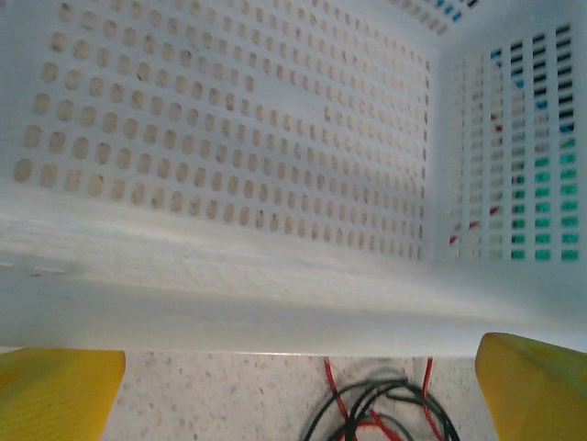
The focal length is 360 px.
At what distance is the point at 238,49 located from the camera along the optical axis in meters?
0.21

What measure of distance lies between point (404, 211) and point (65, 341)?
0.24 metres

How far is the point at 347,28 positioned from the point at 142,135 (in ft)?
0.55

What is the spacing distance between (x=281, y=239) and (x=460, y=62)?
8.32 inches

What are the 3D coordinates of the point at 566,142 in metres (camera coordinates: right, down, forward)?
(0.173, -0.049, 0.223)

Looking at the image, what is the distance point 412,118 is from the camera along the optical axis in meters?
0.28

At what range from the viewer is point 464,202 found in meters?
0.26

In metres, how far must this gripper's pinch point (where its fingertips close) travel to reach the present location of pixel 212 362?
0.12

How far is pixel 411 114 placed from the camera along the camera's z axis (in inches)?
11.08

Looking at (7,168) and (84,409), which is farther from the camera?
(7,168)

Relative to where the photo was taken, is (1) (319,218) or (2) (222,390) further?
(1) (319,218)

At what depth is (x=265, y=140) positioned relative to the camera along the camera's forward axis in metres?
0.22

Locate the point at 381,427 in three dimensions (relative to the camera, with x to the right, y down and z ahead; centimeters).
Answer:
(5.7, 13.5, 23.0)

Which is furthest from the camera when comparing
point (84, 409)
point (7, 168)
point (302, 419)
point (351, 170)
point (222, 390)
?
point (351, 170)

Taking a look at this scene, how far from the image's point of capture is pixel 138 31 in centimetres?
18.6

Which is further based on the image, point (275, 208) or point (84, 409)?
point (275, 208)

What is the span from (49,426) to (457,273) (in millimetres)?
242

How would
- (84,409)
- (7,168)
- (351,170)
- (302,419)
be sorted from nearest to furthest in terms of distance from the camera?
(84,409) → (7,168) → (302,419) → (351,170)

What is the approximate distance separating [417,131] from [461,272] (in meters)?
0.11

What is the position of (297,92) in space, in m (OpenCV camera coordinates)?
(0.003, -0.082, 0.231)

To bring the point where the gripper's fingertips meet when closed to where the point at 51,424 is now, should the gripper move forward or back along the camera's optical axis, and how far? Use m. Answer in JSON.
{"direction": "back", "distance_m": 0.024}

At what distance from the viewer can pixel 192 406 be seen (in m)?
0.18

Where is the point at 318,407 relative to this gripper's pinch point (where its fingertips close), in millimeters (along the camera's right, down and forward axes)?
(15, 83, 129)

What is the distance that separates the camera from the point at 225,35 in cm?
21.0

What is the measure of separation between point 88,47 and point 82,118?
37mm

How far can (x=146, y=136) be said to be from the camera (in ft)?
0.60

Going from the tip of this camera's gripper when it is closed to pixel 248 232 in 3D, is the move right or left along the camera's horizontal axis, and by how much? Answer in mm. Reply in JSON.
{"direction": "left", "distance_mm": 28}
